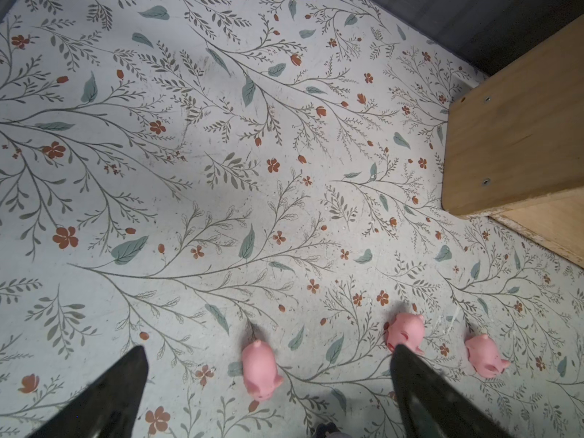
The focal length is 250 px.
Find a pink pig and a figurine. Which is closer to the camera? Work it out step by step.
Pink pig: at (262, 379), depth ≈ 21.2 cm
Figurine: at (405, 332), depth ≈ 26.6 cm
Depths: 21.2 < 26.6
Closer to the camera: pink pig
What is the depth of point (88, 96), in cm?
24.0
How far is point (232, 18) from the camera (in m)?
0.311
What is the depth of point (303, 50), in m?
0.337
